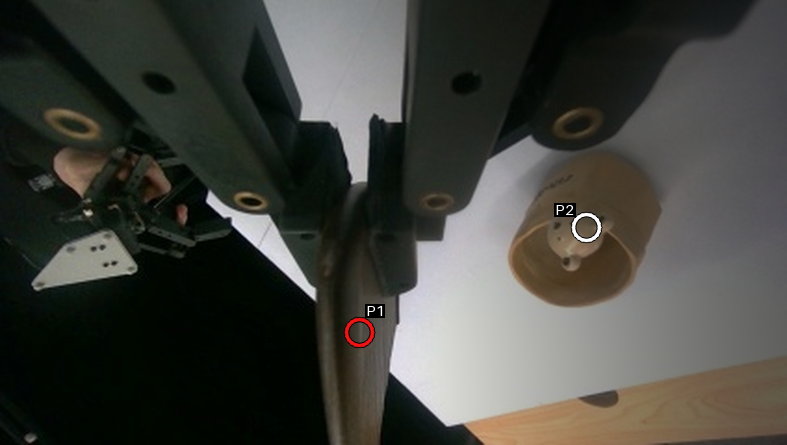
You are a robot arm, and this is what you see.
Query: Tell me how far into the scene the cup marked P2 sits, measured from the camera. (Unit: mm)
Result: 209
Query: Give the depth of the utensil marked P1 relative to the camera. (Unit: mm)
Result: 80
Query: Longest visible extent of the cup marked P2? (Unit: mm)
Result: 105
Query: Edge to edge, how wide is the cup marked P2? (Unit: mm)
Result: 71
